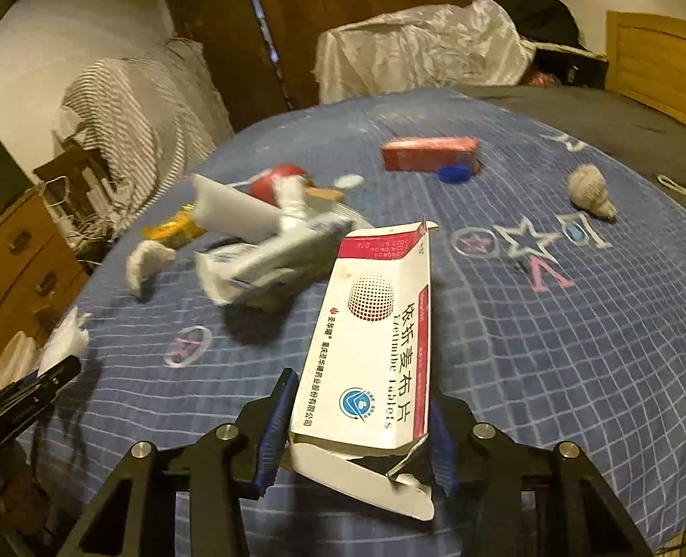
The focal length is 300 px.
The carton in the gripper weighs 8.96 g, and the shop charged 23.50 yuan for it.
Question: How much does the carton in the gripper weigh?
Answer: 8.96 g

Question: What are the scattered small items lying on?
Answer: A blue checked cloth

Question: What's the depth of the red box near (429,154) in this frame in centimeters? No need to be exact. Return JSON.
Answer: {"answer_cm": 33}

Question: Not the pixel distance, the real one: how far is the red box near (429,154) from the grey wad near (589,191) in centimeters? No need to be exact. Return JSON.
Answer: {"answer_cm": 19}

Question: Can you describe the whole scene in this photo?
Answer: A two-jawed gripper holds an open printed carton above a surface covered with a blue checked cloth. Assorted small items, including crumpled wads and packaging, are scattered on the cloth. Furniture and draped coverings fill the room behind.

Question: Find the real distance, not the image one, between the blue cap near (454,175) and the point at (503,64). Use centimeters. No need to be exact. Return JSON.
Answer: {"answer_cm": 140}

Question: What depth does the camera see the blue cap near (454,175) at in centimeters? No need to be exact. Return JSON.
Answer: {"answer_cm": 30}

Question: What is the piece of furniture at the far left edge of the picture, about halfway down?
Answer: It is a brown wooden piece of furniture with drawers.

